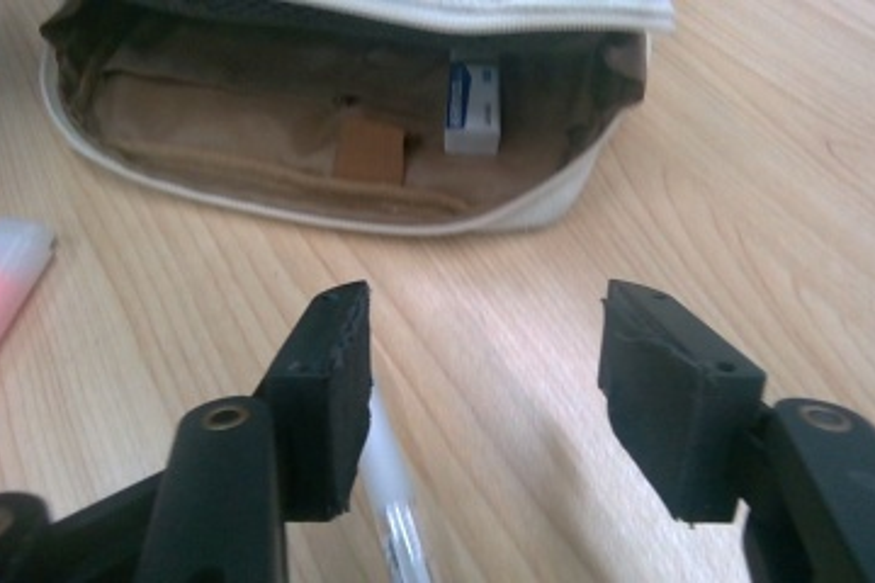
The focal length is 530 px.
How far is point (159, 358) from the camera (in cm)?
16.7
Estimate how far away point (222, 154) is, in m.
0.194
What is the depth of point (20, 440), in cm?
15.9
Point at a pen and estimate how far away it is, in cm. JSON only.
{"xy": [382, 467], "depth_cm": 14.1}
